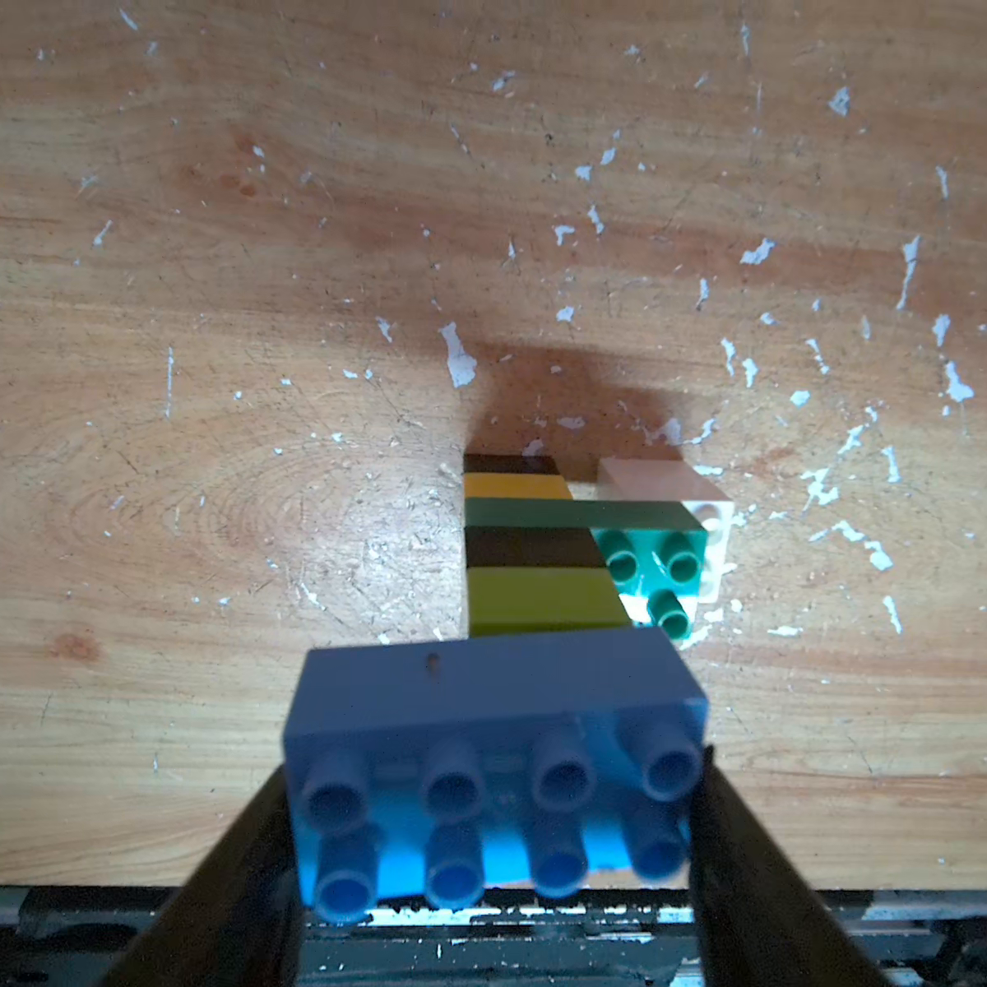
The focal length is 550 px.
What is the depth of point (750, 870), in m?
0.068
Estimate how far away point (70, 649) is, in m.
0.205
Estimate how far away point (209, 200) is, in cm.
16.3
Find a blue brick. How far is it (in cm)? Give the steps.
Position in the image: (484, 762)
Edges: (289, 788), (700, 759)
Size in pixels = √((700 − 289)² + (788 − 759)²) = 412 px
Actual size ≈ 5.9 cm
Depth = focal length × actual size / size in pixels = 550 × 5.9 / 412 = 7.9 cm
